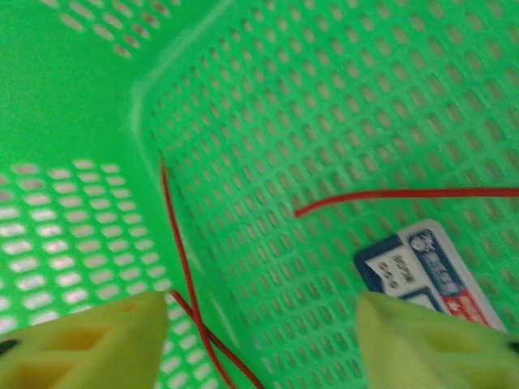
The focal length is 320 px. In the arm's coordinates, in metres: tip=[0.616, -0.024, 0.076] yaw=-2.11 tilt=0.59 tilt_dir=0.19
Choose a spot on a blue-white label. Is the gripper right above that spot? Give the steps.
Blue-white label: at (418, 267)
Spot straight below the gripper: (306, 269)
Error right in the picture ≈ 0.043 m
Error up in the picture ≈ 0.006 m
Picture right, in the arm's axes = (cos(yaw), sin(yaw)) = (cos(-2.11), sin(-2.11)) = (-0.513, -0.858)
Picture up, in the arm's axes = (-sin(yaw), cos(yaw)) = (0.858, -0.513)
Move = error right × picture right + error up × picture up = 0.043 × (-0.513, -0.858) + 0.006 × (0.858, -0.513) = (-0.017, -0.040) m
New position = tip + move = (0.616, -0.024) + (-0.017, -0.040) = (0.599, -0.064) m
Length of the move = √((-0.017)² + (-0.040)²) = 0.043 m
Lined up (within 0.02 m)? 0.043 ≥ 0.02, so no
